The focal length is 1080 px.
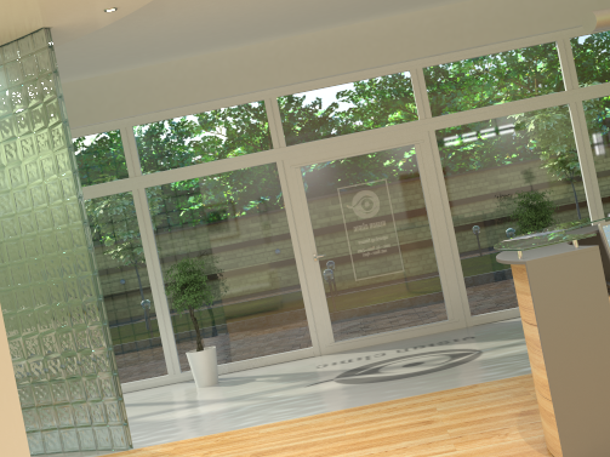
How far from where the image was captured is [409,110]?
11866 millimetres

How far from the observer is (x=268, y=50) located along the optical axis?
11.8 m

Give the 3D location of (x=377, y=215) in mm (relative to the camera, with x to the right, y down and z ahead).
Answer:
(805, -148, 11894)

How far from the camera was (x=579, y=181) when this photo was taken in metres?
11.8

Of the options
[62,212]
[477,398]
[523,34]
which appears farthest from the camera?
[523,34]

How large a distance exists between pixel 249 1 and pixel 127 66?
2468 mm

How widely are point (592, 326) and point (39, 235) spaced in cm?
495

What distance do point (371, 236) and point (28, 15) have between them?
5161 millimetres

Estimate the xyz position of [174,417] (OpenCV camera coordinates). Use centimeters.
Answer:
(-116, 168, 955)

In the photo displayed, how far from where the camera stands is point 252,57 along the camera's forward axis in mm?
11791

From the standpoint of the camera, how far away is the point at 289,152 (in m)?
11.9

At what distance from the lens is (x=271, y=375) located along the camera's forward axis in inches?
436

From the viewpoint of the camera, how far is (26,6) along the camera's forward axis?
24.9 feet

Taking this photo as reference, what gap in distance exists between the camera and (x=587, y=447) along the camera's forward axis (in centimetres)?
527

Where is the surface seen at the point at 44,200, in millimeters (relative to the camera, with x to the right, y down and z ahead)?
(-2093, -224, 8638)

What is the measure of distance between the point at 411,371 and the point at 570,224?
316cm

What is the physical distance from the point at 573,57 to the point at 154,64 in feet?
15.1

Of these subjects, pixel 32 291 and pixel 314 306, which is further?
pixel 314 306

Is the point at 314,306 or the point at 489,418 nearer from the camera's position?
the point at 489,418

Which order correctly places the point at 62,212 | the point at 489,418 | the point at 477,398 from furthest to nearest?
the point at 62,212 > the point at 477,398 > the point at 489,418

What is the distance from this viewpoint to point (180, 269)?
36.9 ft

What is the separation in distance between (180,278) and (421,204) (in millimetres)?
2786

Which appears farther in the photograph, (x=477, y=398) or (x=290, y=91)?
(x=290, y=91)
